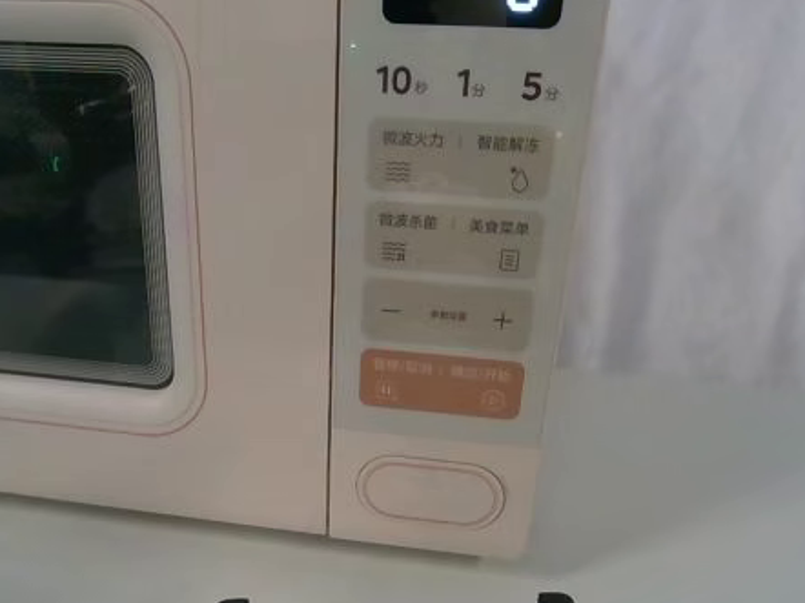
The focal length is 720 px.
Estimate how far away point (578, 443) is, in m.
0.406
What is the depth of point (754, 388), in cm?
48.6
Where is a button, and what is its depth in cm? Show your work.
Position in the image: (407, 489)
Opposite edges: (357, 484), (504, 498)
Size in the image = √((504 − 357)² + (498 − 484)²) = 148 px
True size ≈ 5.7 cm
Distance from the camera = focal length × true size ÷ size in the image = 720 × 5.7 ÷ 148 = 27.7 cm
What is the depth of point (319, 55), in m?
0.222
